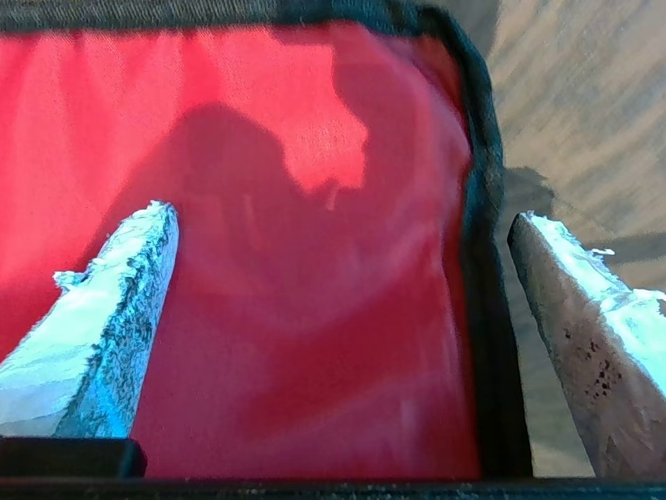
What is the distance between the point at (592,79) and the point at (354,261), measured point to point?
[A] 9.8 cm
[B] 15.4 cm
A

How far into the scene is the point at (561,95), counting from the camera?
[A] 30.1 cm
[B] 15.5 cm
B

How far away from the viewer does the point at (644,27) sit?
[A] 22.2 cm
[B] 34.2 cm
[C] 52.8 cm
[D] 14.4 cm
D

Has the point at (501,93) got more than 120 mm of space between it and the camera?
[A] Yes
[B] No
A

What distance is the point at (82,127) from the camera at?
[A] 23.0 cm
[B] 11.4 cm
B

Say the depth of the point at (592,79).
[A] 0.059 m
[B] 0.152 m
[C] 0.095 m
B

